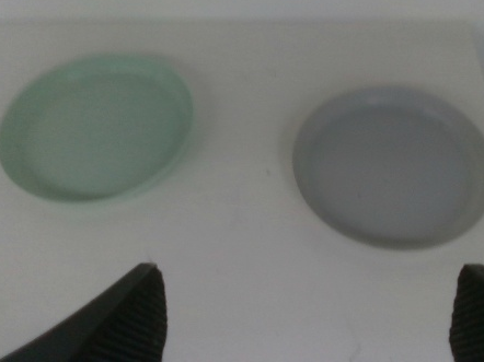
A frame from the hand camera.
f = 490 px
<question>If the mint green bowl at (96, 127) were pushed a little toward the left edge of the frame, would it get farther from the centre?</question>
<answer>yes</answer>
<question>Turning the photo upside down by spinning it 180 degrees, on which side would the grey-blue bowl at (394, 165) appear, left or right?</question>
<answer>left</answer>
